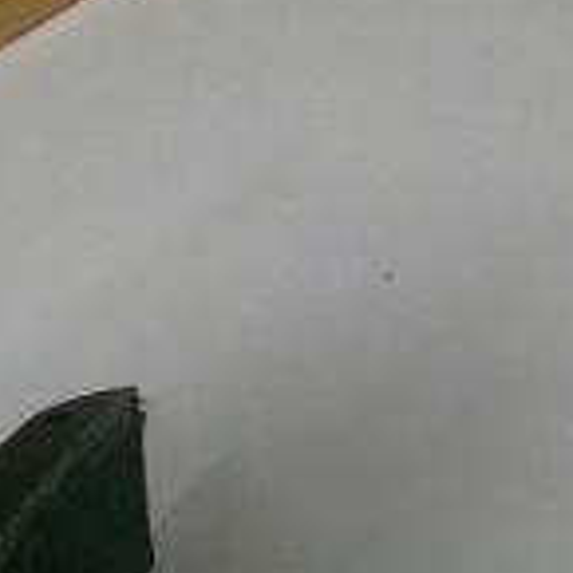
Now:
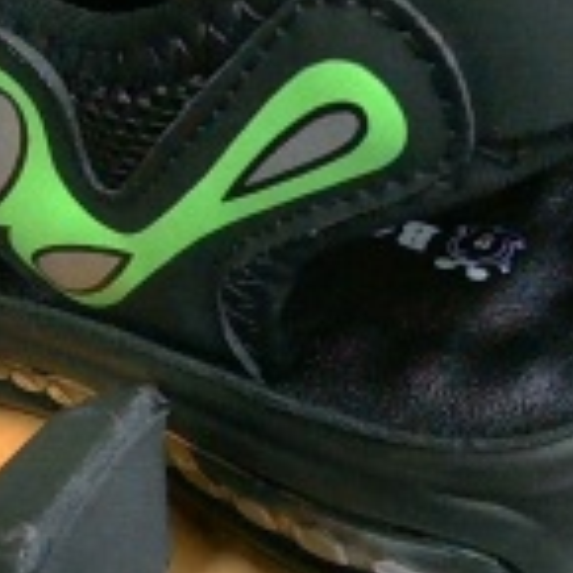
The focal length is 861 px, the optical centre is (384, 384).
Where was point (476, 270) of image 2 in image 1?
out of view
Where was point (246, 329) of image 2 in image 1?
out of view
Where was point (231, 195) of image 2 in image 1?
out of view
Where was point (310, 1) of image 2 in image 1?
out of view
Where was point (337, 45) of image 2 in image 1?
out of view
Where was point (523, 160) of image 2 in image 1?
out of view
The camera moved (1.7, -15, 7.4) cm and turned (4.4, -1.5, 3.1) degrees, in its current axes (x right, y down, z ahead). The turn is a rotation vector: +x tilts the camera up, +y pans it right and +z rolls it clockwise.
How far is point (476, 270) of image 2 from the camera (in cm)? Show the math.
Match in image 1: out of view, so can't triangulate
Depth: about 9.0 cm
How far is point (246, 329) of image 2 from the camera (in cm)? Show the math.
Match in image 1: out of view, so can't triangulate
Depth: about 8.7 cm
